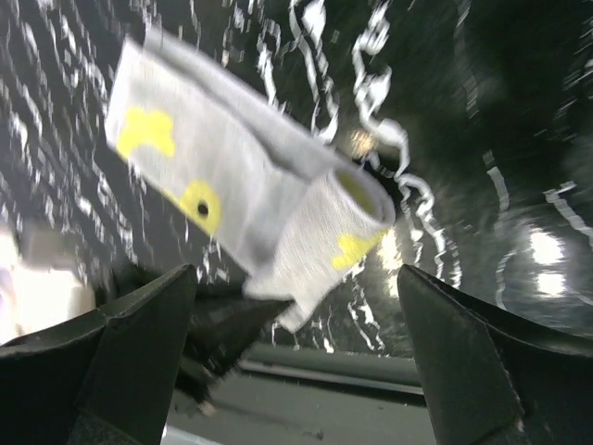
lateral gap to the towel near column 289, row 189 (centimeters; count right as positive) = -0.6
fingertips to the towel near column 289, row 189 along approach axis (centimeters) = 12.1
